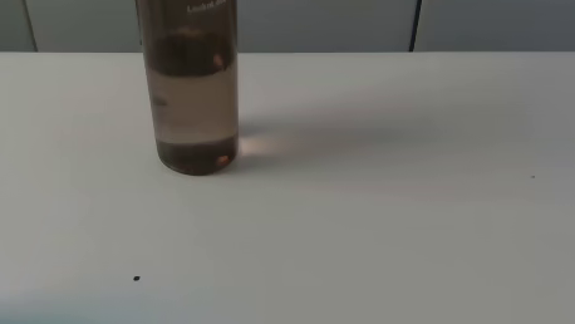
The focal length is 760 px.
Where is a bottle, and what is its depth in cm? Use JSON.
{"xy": [183, 1], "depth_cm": 46.6}
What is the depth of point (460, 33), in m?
0.79
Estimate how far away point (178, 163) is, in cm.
55.5
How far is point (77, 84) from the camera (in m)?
0.63
